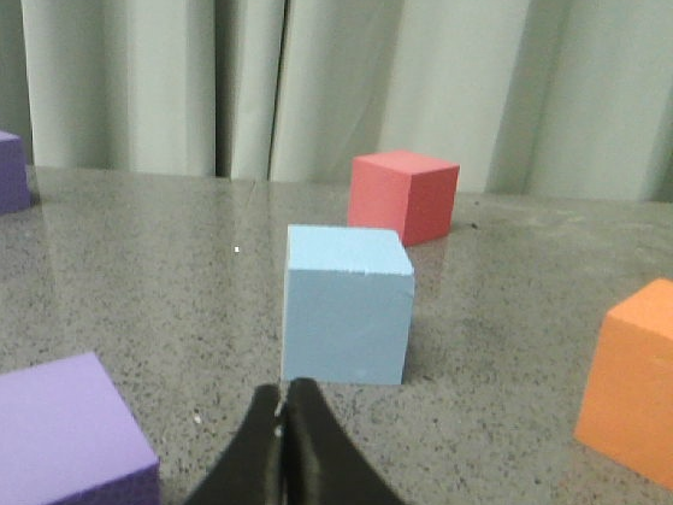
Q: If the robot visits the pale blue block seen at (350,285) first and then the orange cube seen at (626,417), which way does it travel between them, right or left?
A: right
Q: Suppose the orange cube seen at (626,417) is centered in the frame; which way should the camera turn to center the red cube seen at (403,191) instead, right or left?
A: left
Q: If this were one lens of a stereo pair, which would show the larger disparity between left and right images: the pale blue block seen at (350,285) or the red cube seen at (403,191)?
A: the pale blue block
